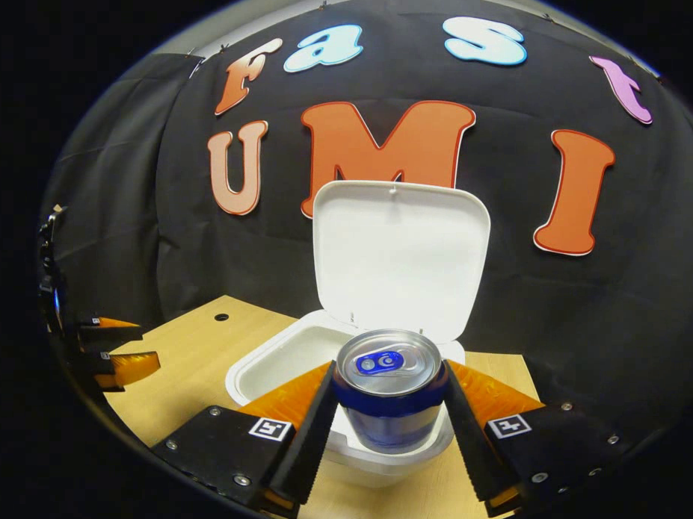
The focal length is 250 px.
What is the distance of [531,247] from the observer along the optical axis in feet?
1.194

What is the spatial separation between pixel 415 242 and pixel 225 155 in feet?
2.153

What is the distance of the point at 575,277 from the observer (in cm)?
33.1

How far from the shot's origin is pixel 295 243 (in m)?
0.599

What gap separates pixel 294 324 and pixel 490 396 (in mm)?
257

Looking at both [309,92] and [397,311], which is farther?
[309,92]

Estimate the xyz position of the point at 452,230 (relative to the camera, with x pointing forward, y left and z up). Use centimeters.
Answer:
(20.8, -10.0, 3.2)

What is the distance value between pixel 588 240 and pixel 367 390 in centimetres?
52.1

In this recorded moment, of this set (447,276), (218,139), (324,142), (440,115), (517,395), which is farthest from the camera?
(218,139)

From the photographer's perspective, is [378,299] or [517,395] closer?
[517,395]

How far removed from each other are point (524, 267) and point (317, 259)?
405mm

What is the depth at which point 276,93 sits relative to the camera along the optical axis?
1.449 feet

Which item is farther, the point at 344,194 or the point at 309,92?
the point at 309,92

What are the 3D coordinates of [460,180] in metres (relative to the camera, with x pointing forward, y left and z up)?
(0.378, -0.202, 0.167)

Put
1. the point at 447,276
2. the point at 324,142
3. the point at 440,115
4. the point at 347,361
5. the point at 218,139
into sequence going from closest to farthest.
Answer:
the point at 347,361 → the point at 447,276 → the point at 440,115 → the point at 324,142 → the point at 218,139

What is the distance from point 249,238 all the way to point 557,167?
79.0 centimetres

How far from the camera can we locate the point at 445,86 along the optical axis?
303 mm

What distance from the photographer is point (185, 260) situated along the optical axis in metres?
0.784

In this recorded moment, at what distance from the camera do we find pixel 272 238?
2.067ft

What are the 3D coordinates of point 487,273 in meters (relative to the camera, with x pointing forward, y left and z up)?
(0.431, -0.288, -0.033)

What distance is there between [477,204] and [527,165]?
0.898ft

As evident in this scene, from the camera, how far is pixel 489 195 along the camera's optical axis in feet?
1.200

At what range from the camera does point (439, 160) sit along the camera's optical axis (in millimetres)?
372
